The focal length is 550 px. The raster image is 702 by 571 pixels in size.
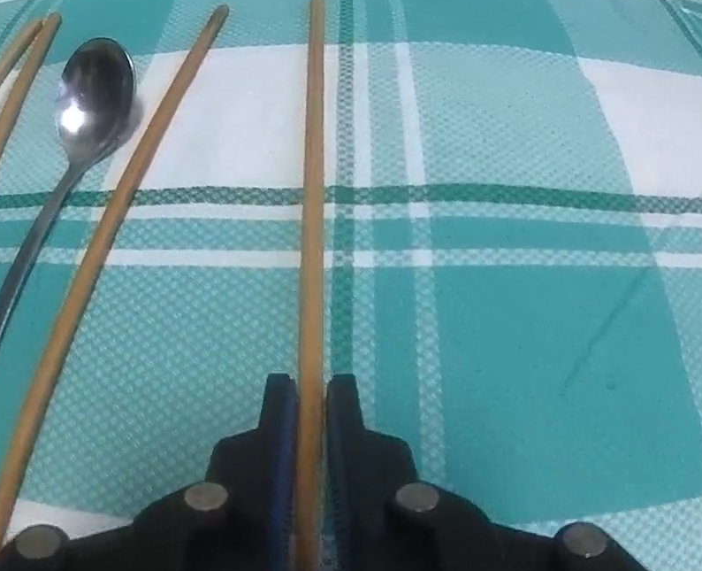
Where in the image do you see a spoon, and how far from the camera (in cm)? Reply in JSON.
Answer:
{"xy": [91, 104], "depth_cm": 16.0}

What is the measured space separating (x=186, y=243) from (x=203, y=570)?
0.333 ft

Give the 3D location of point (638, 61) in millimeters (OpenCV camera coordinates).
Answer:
(130, -96, 202)

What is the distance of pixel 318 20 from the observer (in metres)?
0.207

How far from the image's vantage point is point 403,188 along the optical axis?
162 mm

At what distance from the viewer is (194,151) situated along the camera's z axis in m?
0.168

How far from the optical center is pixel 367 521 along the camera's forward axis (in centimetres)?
7.9

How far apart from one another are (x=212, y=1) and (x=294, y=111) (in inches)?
3.53

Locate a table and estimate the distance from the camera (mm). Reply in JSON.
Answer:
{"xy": [583, 164], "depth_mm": 169}

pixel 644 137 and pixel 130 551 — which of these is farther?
pixel 644 137

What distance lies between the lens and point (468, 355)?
13.4 cm

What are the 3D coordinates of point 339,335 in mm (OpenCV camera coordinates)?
(-3, 13, 137)

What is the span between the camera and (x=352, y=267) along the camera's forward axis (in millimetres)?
147

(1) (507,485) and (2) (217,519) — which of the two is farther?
(1) (507,485)

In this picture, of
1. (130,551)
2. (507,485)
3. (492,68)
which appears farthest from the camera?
(492,68)

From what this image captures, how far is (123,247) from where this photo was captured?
0.148m

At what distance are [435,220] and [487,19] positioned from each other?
11.7 cm

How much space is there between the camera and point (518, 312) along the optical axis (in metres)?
0.141

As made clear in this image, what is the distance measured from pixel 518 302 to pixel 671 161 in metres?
0.092

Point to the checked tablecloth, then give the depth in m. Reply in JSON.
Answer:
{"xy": [583, 95], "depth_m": 0.187}
